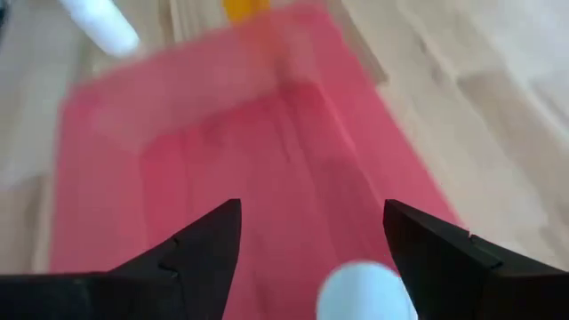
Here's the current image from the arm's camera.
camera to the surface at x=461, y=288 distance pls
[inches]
Looks like 2.5 inches.
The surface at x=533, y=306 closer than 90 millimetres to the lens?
yes
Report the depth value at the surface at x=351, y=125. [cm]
22.4 centimetres.
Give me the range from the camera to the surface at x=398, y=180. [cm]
19.8 centimetres, roughly.
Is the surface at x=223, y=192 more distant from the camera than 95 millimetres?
yes
